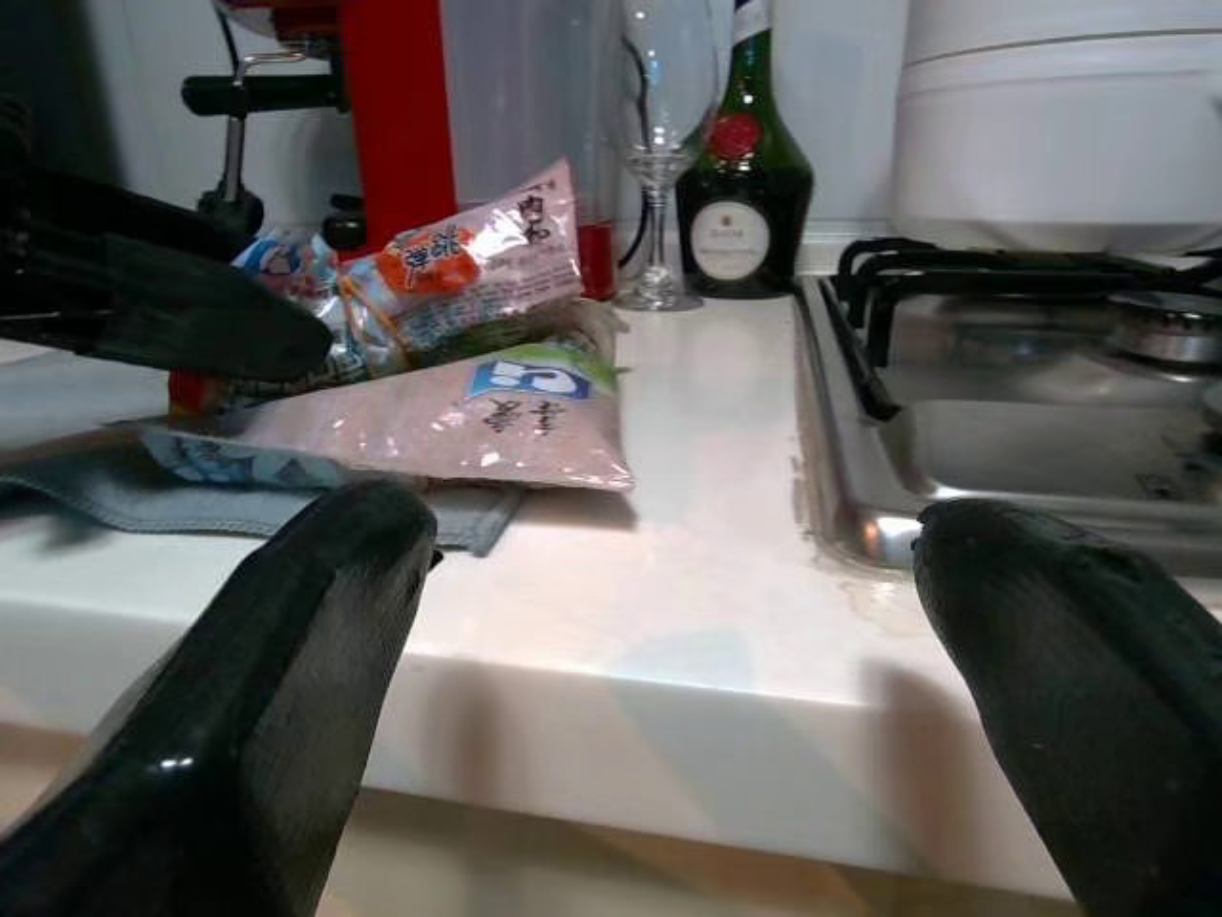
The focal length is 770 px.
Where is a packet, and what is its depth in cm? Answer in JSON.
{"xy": [468, 285], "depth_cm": 21.3}
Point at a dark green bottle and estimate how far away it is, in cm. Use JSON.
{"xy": [745, 195], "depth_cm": 51.6}
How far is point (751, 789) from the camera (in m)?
0.130
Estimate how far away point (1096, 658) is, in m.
0.068
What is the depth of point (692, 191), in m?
0.522
